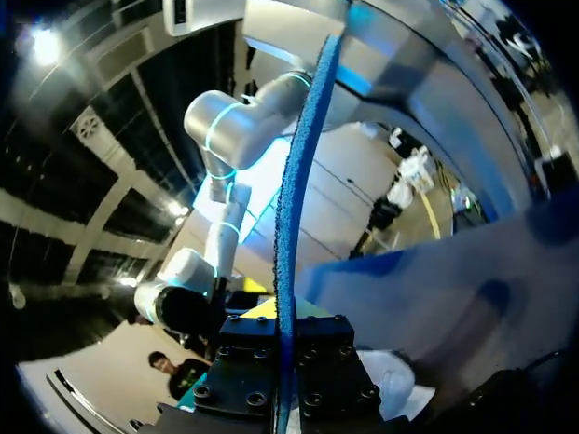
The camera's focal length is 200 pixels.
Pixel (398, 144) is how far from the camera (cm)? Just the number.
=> 202.3
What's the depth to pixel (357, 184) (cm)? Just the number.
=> 243.7
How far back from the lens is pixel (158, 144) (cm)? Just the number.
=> 379.3
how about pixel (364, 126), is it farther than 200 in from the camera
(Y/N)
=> N.
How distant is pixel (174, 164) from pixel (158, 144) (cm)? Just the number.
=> 90.9
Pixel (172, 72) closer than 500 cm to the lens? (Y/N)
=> Y.
